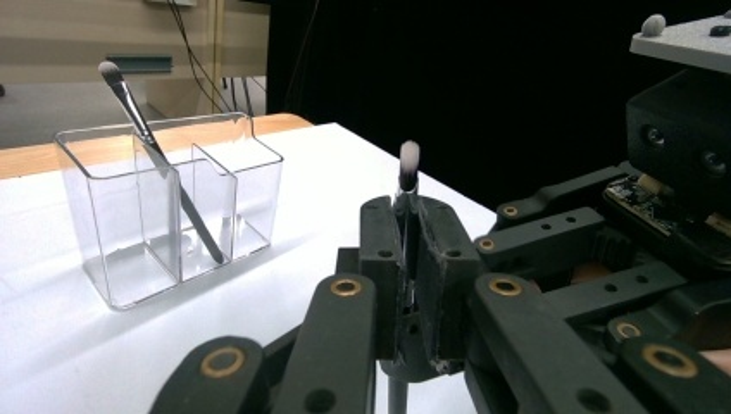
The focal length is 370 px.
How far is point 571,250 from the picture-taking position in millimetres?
139

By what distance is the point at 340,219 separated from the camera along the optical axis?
0.387 meters

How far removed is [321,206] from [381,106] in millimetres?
919

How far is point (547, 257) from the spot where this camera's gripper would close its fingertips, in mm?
65

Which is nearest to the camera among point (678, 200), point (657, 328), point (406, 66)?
point (657, 328)

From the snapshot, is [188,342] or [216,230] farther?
[216,230]

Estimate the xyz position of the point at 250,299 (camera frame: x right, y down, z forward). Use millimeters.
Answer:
(-83, 69, 274)

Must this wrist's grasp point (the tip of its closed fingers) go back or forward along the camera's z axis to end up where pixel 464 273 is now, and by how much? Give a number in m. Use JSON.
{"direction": "back", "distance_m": 0.037}

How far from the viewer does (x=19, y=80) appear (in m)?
1.097

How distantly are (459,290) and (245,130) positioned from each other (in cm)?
26.6

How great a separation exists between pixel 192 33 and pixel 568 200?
59.68 inches

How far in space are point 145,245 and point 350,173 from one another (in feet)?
0.938

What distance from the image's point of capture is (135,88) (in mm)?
1951

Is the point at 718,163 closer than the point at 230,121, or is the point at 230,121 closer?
the point at 718,163

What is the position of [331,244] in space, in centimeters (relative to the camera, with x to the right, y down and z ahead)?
(-3.0, 3.6, 35.0)

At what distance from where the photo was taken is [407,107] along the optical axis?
1188 mm

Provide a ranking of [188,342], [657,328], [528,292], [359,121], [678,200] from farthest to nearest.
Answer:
[359,121], [188,342], [678,200], [657,328], [528,292]

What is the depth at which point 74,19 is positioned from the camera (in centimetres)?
110.0

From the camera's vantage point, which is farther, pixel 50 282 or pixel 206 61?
pixel 206 61

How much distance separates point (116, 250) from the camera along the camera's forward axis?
0.709 ft

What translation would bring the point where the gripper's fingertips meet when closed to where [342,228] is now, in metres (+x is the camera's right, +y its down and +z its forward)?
(-0.032, 0.016, 0.262)

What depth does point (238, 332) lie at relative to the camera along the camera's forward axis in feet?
0.816

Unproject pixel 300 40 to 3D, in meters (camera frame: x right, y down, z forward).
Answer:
(-0.220, -0.577, 1.299)

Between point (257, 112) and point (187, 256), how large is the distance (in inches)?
66.95

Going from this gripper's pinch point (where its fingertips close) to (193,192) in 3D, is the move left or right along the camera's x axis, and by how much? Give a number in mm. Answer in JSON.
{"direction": "left", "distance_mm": 118}

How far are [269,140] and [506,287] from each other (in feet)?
1.553

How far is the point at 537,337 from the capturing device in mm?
57
